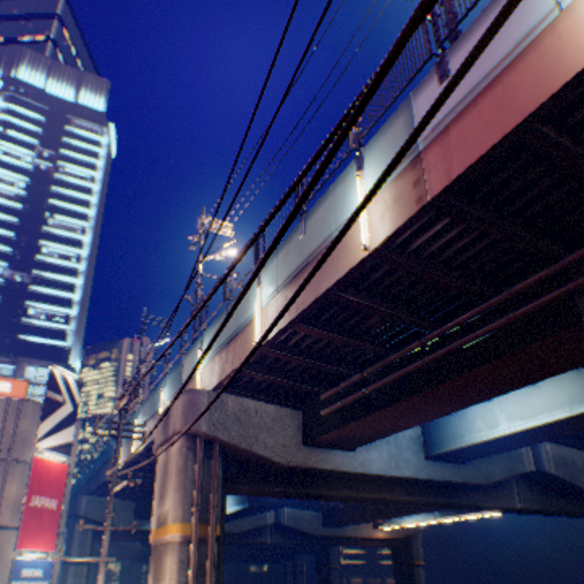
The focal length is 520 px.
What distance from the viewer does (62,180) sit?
64.0 metres

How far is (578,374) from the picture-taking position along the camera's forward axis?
1524cm

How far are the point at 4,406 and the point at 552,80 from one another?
1021 inches

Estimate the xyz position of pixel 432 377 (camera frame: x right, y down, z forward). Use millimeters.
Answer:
(3496, 2190, 12801)

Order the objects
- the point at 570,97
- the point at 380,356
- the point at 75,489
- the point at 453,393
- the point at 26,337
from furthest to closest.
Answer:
1. the point at 26,337
2. the point at 75,489
3. the point at 380,356
4. the point at 453,393
5. the point at 570,97

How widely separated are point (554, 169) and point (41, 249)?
2342 inches

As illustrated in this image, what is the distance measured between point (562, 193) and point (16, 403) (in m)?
25.0

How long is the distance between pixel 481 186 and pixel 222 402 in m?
10.9

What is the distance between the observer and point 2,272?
5525cm

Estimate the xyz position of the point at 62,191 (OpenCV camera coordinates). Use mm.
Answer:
(-27685, -11723, 63259)

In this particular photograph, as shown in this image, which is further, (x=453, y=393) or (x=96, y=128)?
(x=96, y=128)

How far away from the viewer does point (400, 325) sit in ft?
43.5

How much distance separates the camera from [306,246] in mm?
12841

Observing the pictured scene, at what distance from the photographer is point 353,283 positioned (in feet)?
39.4

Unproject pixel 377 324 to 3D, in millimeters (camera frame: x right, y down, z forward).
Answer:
(2222, 907, 13496)

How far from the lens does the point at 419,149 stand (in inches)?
378

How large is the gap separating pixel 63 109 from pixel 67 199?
13937mm

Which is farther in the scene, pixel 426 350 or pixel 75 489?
pixel 75 489

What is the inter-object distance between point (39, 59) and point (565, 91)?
78.4m

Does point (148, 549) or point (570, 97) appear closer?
point (570, 97)

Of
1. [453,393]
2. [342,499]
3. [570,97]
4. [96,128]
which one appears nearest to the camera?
[570,97]

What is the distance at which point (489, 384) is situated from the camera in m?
12.6

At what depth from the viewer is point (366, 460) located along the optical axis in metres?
18.5
